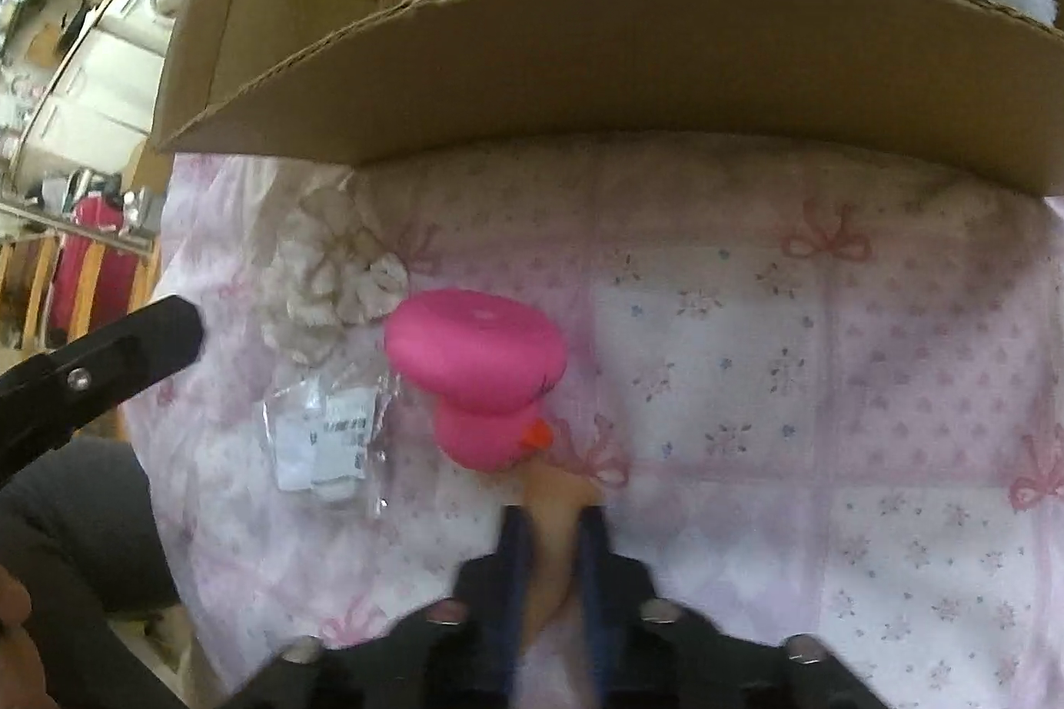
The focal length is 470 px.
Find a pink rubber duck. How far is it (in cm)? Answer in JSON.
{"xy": [487, 353], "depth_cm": 10.0}
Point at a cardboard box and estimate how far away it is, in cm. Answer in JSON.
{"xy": [440, 44], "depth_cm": 6.7}
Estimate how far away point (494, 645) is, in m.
0.073
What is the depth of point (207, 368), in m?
0.198
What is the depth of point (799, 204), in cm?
10.4
